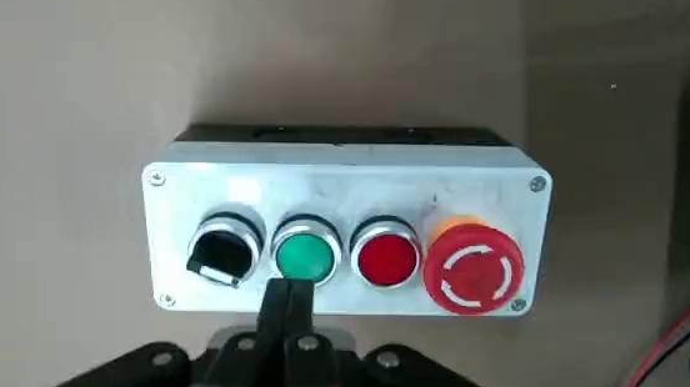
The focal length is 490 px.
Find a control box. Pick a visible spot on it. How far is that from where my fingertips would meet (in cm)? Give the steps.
Where the fingertips would meet: pixel (292, 305), depth ≈ 15.6 cm
Control box: pixel (404, 221), depth ≈ 20.0 cm
Ahead = object depth − fingertip depth = 20.0 − 15.6 = 4.4 cm
Right of the fingertips ≈ 4.4 cm
Down from the fingertips ≈ -2.0 cm
Straight-line distance = √(ahead² + right² + down²) = √(4.4² + 4.4² + (-2.0)²) = 6.5 cm
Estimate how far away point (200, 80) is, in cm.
25.3
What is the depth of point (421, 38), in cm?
24.7
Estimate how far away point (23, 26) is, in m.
0.245
